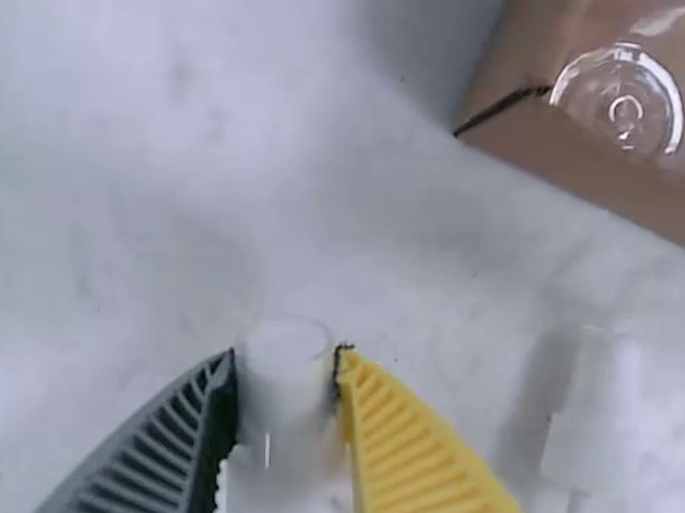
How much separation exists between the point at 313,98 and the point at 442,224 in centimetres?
4.9

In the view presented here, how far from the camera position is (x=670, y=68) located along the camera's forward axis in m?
0.126

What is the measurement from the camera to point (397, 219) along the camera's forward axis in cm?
16.8

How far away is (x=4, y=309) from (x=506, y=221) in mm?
136

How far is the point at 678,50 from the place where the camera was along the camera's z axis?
12.6 centimetres

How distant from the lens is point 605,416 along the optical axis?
16.0cm

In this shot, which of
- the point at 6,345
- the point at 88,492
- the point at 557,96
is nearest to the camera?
the point at 88,492

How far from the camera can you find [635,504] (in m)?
0.175

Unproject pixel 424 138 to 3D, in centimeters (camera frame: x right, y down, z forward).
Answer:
(2.2, -3.2, 16.9)

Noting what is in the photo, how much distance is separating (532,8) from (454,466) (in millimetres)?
103

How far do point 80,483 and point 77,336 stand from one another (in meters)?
0.078

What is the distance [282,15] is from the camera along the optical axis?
0.165m

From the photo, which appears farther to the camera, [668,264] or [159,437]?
[668,264]

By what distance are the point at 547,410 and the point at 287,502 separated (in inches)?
3.28

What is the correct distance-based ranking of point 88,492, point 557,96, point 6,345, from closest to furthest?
point 88,492 < point 557,96 < point 6,345

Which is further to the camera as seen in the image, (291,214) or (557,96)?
(291,214)

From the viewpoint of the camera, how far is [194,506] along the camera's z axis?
87 millimetres

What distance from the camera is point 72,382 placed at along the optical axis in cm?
15.7

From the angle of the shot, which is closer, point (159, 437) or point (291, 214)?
point (159, 437)

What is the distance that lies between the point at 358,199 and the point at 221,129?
41 mm

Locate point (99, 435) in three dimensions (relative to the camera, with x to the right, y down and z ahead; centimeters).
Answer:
(-6.4, 4.7, 15.7)

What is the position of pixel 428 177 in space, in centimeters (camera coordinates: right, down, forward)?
(2.3, -2.1, 16.9)

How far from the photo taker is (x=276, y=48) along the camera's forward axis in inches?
6.49
